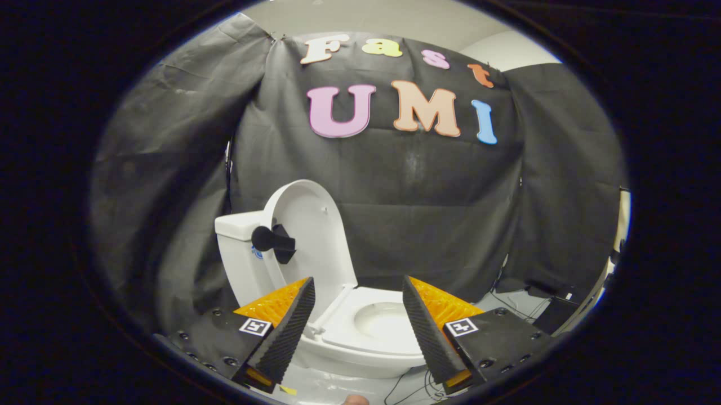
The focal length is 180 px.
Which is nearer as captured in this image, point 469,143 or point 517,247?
point 469,143

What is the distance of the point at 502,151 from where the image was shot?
0.770m

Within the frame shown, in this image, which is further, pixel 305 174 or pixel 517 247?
pixel 517 247

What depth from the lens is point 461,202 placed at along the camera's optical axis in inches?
31.77

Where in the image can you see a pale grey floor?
(338, 388)

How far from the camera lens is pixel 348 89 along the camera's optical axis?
0.644 metres

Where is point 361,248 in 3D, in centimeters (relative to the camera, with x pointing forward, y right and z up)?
(75.9, -1.6, -18.8)

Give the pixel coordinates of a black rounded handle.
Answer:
(273, 242)

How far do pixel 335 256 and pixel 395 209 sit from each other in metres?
0.336

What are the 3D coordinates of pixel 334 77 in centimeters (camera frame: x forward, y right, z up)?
(62.8, -14.4, 70.1)

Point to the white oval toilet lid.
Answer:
(310, 236)

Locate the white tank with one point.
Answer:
[239,253]

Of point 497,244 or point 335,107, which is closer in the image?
point 335,107

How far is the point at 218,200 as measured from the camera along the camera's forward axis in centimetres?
57.1

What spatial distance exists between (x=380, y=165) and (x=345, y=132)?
212 mm

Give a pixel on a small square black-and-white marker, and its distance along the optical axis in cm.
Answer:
[254, 326], 6.0 cm

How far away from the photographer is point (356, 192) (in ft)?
2.413

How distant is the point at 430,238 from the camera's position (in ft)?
2.622

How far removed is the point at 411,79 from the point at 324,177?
0.689 meters

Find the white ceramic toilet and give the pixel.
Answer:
(360, 359)

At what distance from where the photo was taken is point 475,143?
74.9 cm

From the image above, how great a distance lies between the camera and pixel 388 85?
64.9 cm

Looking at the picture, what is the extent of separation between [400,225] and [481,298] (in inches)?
32.21
